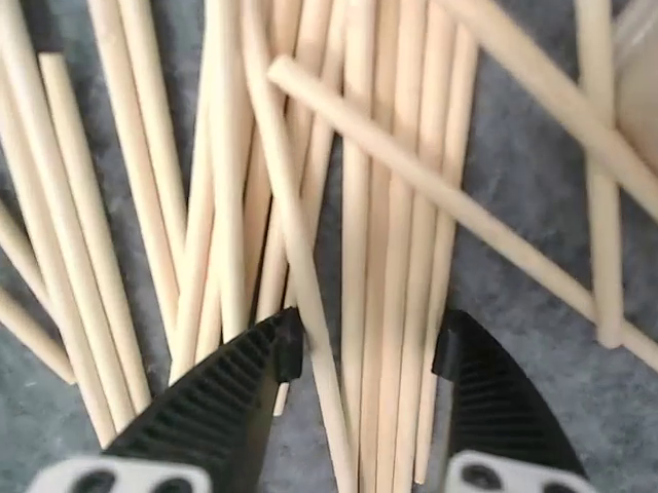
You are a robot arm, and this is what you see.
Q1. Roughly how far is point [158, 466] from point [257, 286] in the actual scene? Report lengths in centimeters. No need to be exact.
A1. about 5 cm

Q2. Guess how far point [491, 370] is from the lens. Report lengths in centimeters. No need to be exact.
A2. about 10 cm

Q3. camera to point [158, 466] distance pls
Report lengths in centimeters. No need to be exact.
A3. about 7 cm

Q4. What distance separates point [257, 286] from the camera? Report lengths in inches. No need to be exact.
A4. about 5 in

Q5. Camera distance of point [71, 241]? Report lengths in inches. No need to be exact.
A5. about 4 in

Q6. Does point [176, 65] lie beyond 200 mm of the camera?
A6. no

